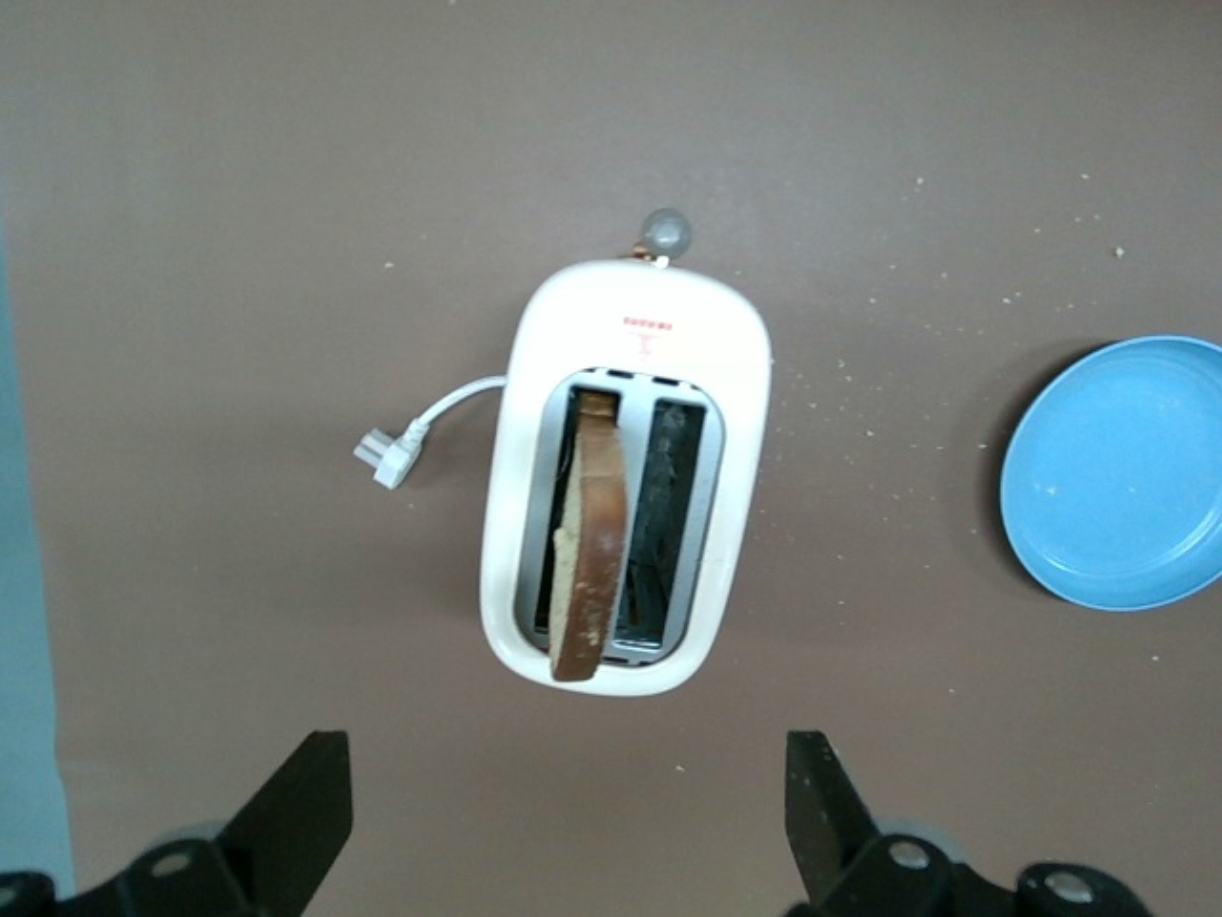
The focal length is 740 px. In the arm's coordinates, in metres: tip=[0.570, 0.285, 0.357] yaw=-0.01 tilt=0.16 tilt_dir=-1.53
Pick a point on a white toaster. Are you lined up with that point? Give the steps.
White toaster: at (640, 335)
Where the gripper would land: (587, 546)
Error right in the picture: about 0.025 m
Error up in the picture: about 0.075 m
Picture right, in the arm's axes = (cos(yaw), sin(yaw)) = (cos(-0.01), sin(-0.01)) = (1.000, -0.010)
Picture up, in the arm's axes = (-sin(yaw), cos(yaw)) = (0.010, 1.000)
Move = error right * picture right + error up * picture up = 0.025 * (1.000, -0.010) + 0.075 * (0.010, 1.000) = (0.026, 0.075) m
Goal = tip + move = (0.570, 0.285) + (0.026, 0.075) = (0.596, 0.360) m
Distance to move = sqrt(0.026^2 + 0.075^2) = 0.079 m
Lined up (within 0.02 m)? 0.079 >= 0.02, so no
